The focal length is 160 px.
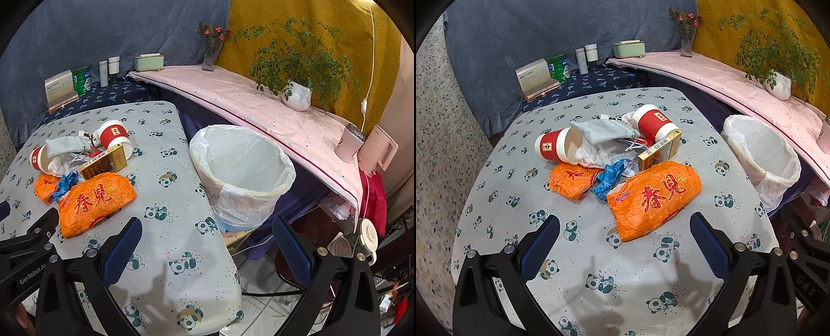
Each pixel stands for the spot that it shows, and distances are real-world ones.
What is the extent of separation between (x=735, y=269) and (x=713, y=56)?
4.658 ft

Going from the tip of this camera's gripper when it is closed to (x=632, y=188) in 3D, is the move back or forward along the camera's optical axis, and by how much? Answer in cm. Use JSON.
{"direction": "forward", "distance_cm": 9.3}

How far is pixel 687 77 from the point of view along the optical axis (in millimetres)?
529

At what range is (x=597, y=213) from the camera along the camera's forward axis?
0.233 m

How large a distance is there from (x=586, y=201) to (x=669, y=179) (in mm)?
132

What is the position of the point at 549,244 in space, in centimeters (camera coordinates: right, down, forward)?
(-4.9, 5.1, 8.9)

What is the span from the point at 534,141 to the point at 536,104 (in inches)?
15.68

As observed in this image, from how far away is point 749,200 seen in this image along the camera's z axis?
0.675 ft

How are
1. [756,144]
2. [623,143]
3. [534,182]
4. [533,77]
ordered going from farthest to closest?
[533,77], [756,144], [534,182], [623,143]

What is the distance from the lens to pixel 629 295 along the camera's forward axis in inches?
5.83

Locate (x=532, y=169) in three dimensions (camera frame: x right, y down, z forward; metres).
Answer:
(-0.202, 0.003, 0.312)

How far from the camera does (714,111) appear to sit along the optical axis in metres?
0.621

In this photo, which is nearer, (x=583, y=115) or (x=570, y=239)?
(x=570, y=239)

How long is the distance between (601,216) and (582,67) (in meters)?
1.051

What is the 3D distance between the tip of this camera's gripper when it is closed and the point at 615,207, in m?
0.085

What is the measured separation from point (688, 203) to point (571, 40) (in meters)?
1.117

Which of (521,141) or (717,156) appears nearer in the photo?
(717,156)

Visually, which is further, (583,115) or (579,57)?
(579,57)

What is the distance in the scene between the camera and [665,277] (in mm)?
159

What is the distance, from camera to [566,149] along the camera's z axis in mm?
244

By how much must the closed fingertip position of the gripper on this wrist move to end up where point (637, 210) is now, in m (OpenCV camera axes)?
(0.018, 0.020, 0.072)

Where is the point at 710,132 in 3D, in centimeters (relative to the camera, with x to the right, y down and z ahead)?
(20.5, -8.2, 32.9)

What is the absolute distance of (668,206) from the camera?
8.12 inches

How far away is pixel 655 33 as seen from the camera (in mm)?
905

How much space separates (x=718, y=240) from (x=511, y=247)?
0.114m

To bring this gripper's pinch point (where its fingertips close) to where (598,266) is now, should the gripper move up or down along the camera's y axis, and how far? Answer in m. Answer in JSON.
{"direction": "down", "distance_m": 0.093}

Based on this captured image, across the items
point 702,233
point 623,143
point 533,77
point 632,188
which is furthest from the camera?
point 533,77
